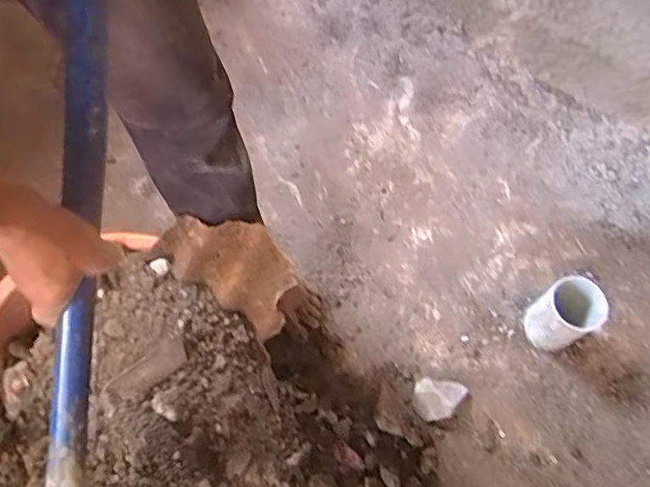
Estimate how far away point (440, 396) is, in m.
0.922
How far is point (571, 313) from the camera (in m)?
0.889
